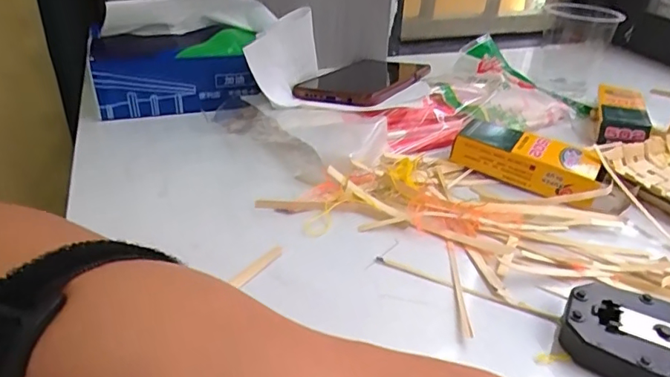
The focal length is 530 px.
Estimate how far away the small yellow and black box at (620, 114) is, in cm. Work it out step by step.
Edges: (624, 88), (624, 143)
Real size ≈ 4.8 cm
Apparent size = 143 - 88 = 55 px
Distance from the camera = focal length * real size / apparent size = 530 * 4.8 / 55 = 46.3 cm
